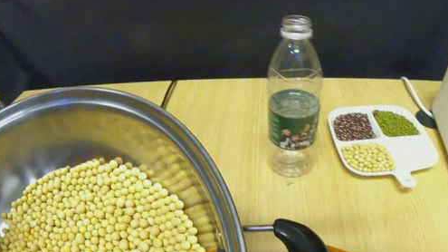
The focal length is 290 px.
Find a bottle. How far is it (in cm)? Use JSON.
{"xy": [296, 67], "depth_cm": 26.1}
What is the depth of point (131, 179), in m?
0.202
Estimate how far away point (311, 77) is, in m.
0.268
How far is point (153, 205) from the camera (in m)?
0.189
